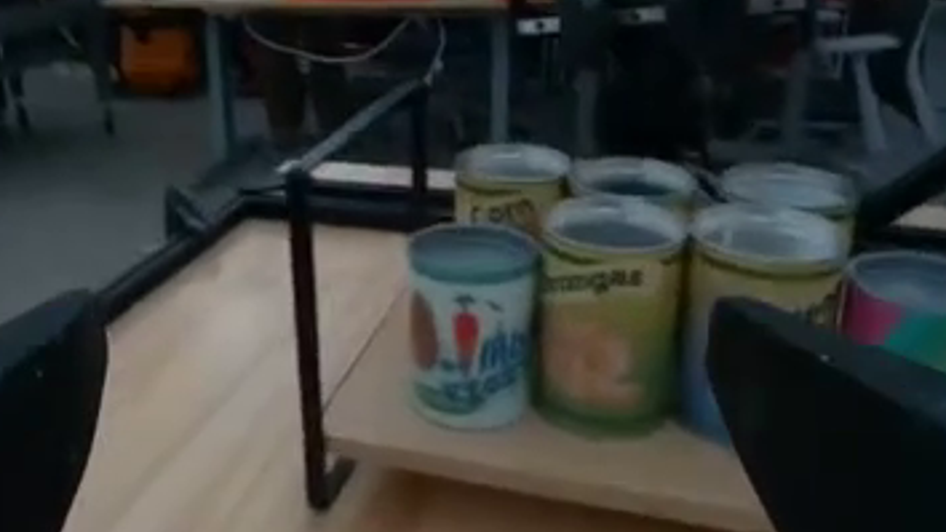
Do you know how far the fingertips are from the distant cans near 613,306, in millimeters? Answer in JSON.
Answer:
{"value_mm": 303}
